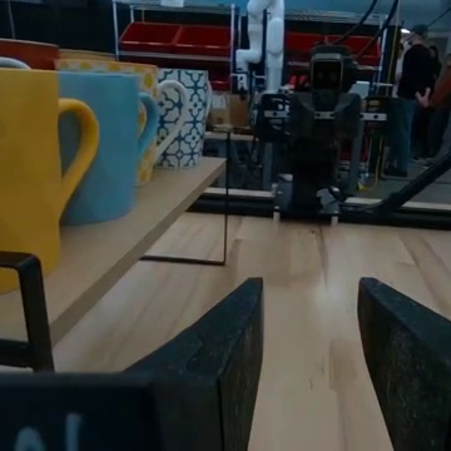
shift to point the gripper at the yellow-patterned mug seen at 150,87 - 12.3cm to the left, 5.2cm up.
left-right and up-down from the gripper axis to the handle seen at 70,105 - 12.7cm to the left, 4.4cm up.
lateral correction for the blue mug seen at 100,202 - Left.
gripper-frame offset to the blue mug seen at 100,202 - 13.3cm to the left, 2.0cm down, 16.6cm forward.
